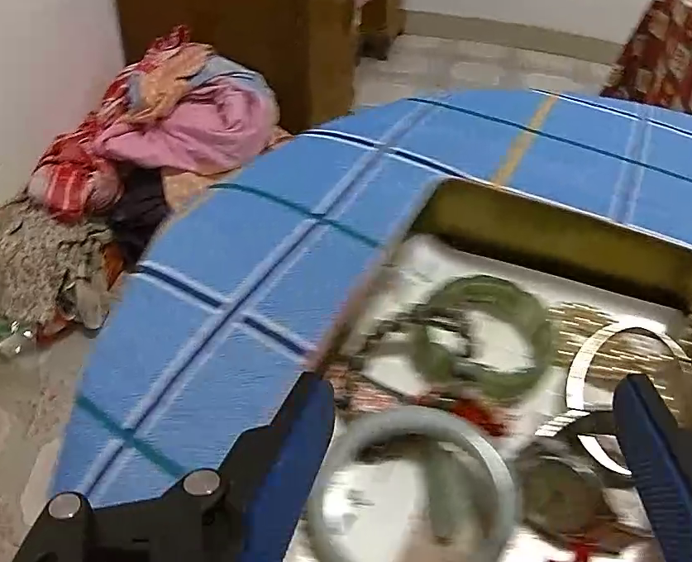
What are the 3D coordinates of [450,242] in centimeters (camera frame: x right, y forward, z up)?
(5.6, 26.9, 2.1)

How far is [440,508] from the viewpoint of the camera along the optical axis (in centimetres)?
17.5

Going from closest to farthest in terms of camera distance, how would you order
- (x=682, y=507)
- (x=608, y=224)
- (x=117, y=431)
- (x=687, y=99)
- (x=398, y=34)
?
(x=682, y=507) → (x=117, y=431) → (x=608, y=224) → (x=687, y=99) → (x=398, y=34)

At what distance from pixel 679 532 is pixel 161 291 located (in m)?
0.240

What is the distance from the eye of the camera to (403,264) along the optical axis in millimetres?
252

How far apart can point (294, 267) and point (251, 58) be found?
1.067 meters

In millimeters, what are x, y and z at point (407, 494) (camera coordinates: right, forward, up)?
(20, 180, -81)

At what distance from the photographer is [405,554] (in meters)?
0.163

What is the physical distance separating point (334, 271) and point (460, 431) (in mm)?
111

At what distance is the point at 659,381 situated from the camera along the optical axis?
19.4cm

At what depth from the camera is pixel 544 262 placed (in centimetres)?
24.9

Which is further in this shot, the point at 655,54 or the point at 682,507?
the point at 655,54

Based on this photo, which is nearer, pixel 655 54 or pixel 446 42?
pixel 655 54

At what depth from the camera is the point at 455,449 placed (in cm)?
18.8

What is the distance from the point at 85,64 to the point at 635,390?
1.370 metres

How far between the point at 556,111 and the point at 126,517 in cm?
39.9

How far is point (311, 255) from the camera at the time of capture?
0.265 meters

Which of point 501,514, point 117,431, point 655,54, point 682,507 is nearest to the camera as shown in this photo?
point 682,507

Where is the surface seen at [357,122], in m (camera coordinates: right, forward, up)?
(0.006, 0.356, 0.113)

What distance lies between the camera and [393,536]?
169mm

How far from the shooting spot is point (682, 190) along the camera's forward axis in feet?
0.965

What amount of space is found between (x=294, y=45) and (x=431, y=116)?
88.2 cm

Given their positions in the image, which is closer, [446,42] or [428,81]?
[428,81]
